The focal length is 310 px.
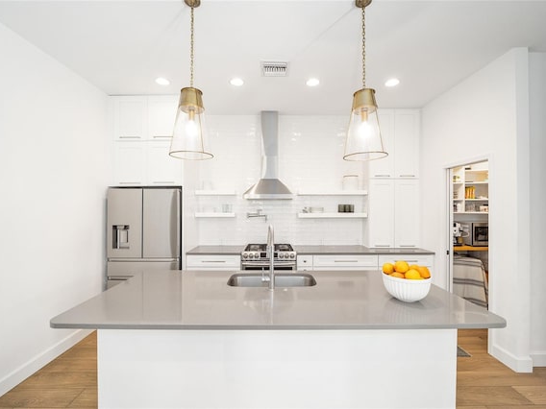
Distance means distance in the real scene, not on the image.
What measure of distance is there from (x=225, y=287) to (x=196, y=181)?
8.83 ft

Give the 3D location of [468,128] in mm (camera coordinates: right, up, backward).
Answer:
(2137, 834, -3363)

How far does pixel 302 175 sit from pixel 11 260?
356cm

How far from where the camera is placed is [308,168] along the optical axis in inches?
188

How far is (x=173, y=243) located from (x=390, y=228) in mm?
2965

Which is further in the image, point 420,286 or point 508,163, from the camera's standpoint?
point 508,163

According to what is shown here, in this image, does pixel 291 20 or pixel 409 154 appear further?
pixel 409 154

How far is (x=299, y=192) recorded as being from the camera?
456 cm

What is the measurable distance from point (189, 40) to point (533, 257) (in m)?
3.69

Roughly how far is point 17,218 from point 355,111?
2839mm

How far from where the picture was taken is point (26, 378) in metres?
2.66

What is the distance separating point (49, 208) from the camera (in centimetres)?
295

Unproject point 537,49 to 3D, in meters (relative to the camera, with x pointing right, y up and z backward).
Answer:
(2.42, 1.42, -2.81)

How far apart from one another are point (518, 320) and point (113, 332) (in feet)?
10.7

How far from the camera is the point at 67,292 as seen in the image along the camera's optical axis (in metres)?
3.19

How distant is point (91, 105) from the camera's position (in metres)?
3.58

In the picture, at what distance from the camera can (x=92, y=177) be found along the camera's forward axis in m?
3.59

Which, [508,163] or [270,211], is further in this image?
[270,211]

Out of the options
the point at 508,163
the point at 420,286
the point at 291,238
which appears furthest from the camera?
the point at 291,238

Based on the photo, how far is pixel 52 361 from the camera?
2.96m

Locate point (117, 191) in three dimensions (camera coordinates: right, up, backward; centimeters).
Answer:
(-190, 16, -377)

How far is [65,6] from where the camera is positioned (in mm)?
2221

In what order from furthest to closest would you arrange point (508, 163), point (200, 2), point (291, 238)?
point (291, 238) > point (508, 163) > point (200, 2)
